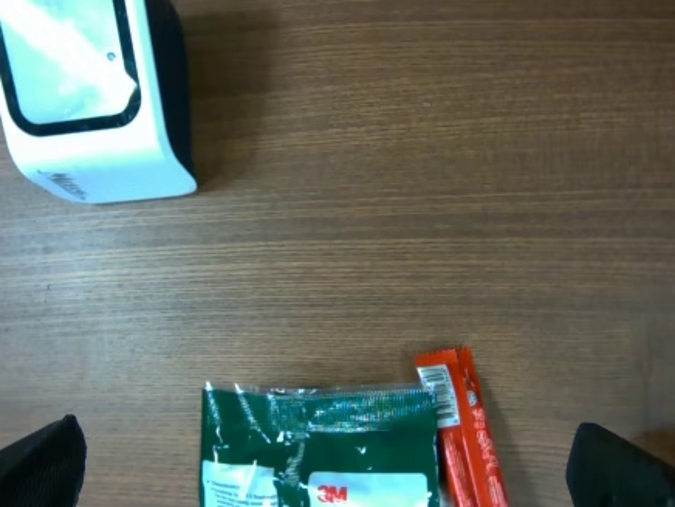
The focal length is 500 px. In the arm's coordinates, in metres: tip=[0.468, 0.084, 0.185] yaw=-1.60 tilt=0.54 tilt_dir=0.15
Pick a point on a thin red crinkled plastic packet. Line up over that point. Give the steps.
Thin red crinkled plastic packet: pixel (446, 369)
Where the gripper would land: (365, 356)
Error right in the image: about 0.044 m
Error up in the image: about -0.005 m
Image right, in the arm's axes = (cos(yaw), sin(yaw)) = (cos(-1.60), sin(-1.60)) = (-0.029, -1.000)
Image up, in the arm's axes = (-sin(yaw), cos(yaw)) = (1.000, -0.029)
Move = error right * image right + error up * image up = 0.044 * (-0.029, -1.000) + (-0.005) * (1.000, -0.029) = (-0.006, -0.044) m
New position = tip + move = (0.468, 0.084) + (-0.006, -0.044) = (0.462, 0.040) m
Distance to move = sqrt((-0.006)^2 + (-0.044)^2) = 0.044 m
Lined up before moving (within 0.02 m)? 0.044 >= 0.02, so no
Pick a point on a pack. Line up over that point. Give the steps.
Pack: pixel (319, 456)
Where the gripper would land: (365, 356)
Error right in the image: about -0.023 m
Error up in the image: about -0.049 m
Image right, in the arm's axes = (cos(yaw), sin(yaw)) = (cos(-1.60), sin(-1.60)) = (-0.029, -1.000)
Image up, in the arm's axes = (-sin(yaw), cos(yaw)) = (1.000, -0.029)
Move = error right * image right + error up * image up = -0.023 * (-0.029, -1.000) + (-0.049) * (1.000, -0.029) = (-0.048, 0.024) m
New position = tip + move = (0.468, 0.084) + (-0.048, 0.024) = (0.420, 0.108) m
Distance to move = sqrt((-0.048)^2 + 0.024^2) = 0.054 m
Lined up before moving (within 0.02 m)? 0.054 >= 0.02, so no
